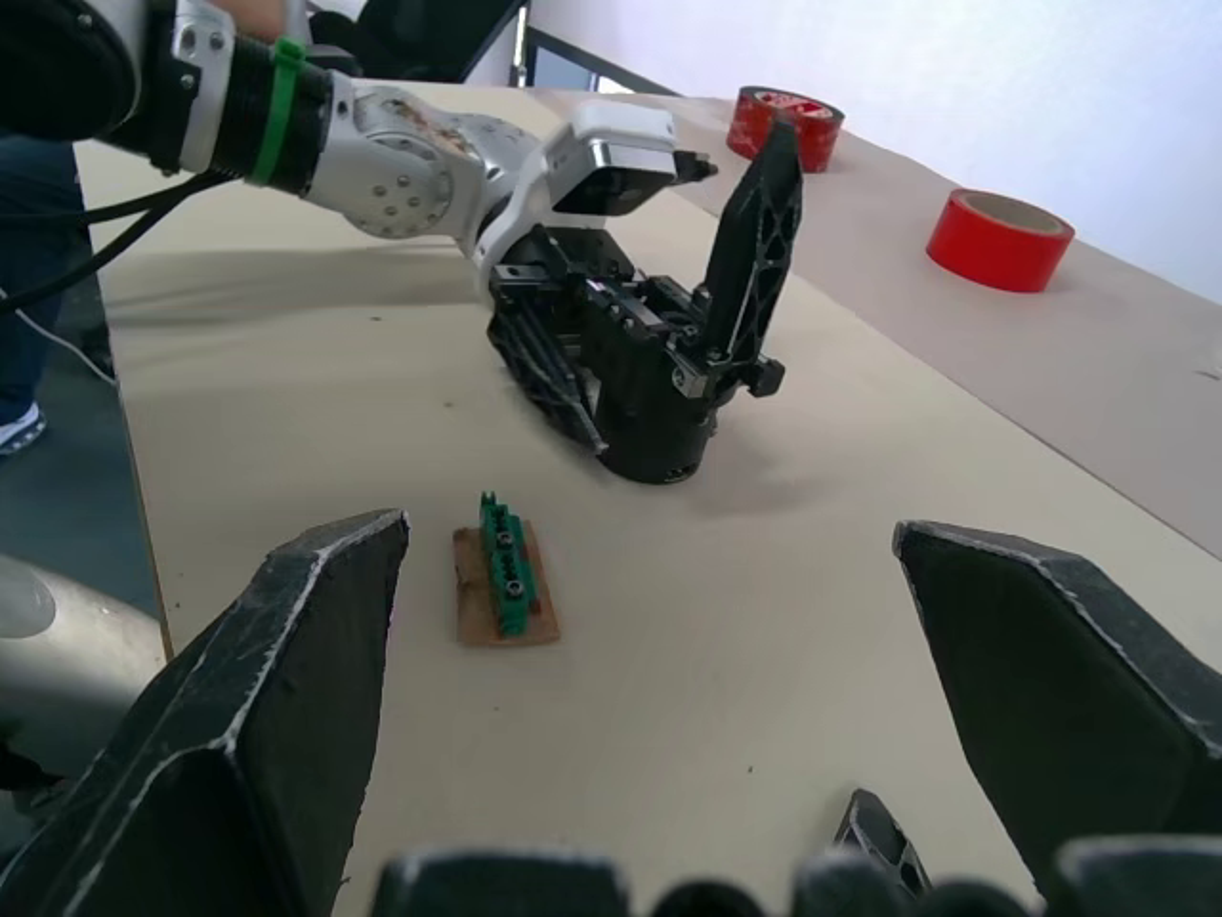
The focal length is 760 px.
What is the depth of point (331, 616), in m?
0.07
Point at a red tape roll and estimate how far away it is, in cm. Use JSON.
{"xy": [1003, 243], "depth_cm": 54.7}
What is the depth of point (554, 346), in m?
0.30
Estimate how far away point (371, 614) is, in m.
0.09
